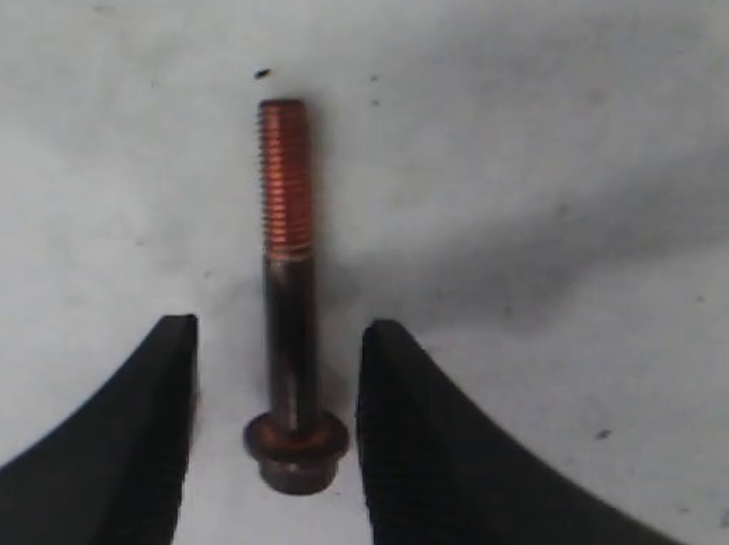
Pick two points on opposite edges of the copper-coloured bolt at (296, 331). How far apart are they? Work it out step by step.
Physical span: about 7.5 cm
Edge pixels: (296, 100), (296, 494)
Apparent span = 494 - 100 = 394 px
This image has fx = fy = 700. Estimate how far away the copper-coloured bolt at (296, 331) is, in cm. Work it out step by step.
Distance = focal length * physical span / apparent span = 700 * 7.5 / 394 = 13.3 cm
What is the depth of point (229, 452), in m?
0.153
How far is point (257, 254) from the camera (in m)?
0.143
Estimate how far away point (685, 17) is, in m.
0.124
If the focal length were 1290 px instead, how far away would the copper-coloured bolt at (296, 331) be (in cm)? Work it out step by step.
Distance = focal length * physical span / apparent span = 1290 * 7.5 / 394 = 24.6 cm
